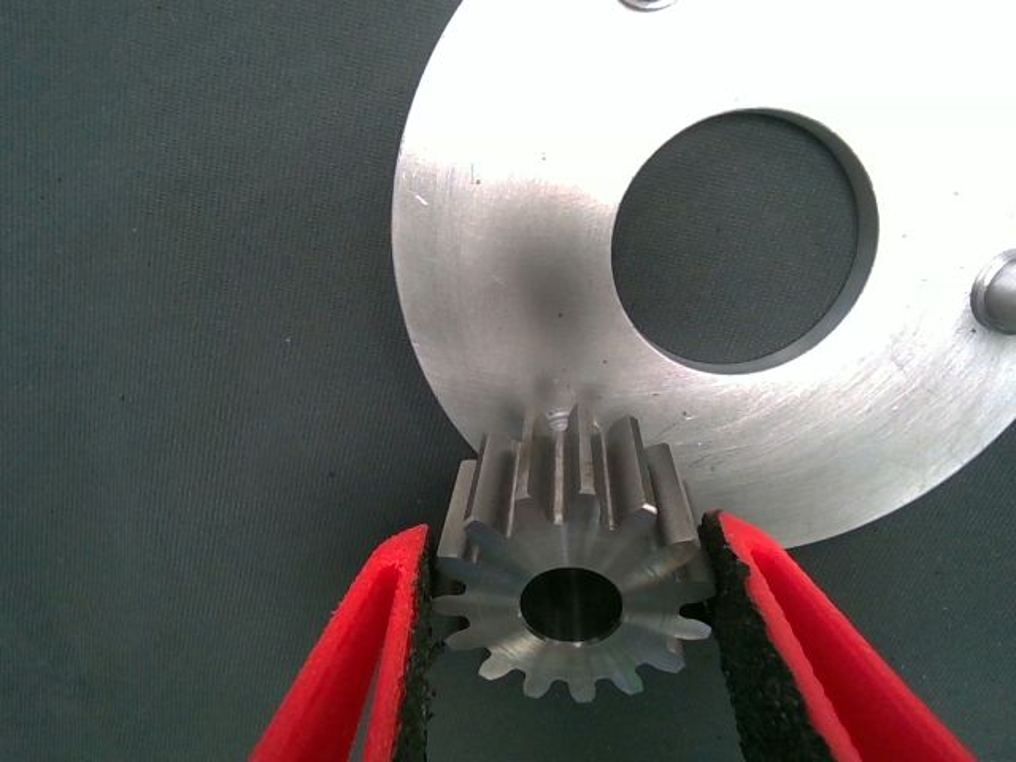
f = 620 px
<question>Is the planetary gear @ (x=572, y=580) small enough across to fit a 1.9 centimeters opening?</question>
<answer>No</answer>
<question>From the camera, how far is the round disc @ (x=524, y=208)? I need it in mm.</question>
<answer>117</answer>
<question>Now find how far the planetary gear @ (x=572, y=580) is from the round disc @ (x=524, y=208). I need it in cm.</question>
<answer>6.8</answer>
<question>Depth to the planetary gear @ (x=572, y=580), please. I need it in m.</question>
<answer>0.094</answer>
